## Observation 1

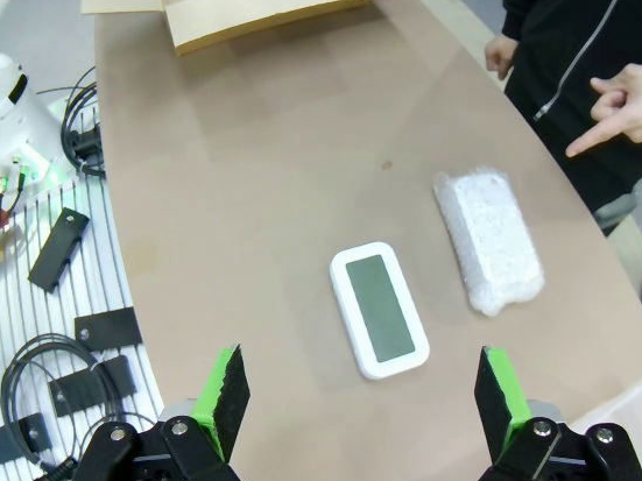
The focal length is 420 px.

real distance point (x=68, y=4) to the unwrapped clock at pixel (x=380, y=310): 303.2 centimeters
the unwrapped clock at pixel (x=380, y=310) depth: 41.7 centimeters
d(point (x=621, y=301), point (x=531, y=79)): 39.6 centimeters
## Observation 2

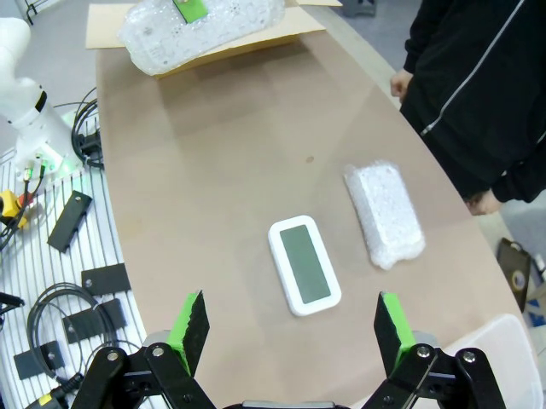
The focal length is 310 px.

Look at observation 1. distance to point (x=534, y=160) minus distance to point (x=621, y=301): 8.7 centimeters
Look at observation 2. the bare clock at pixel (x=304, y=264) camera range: 41.9 centimeters
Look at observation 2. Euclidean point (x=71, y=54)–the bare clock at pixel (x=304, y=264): 284.3 centimeters
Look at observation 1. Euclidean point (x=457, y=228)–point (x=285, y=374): 25.2 centimeters
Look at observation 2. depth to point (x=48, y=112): 58.1 centimeters
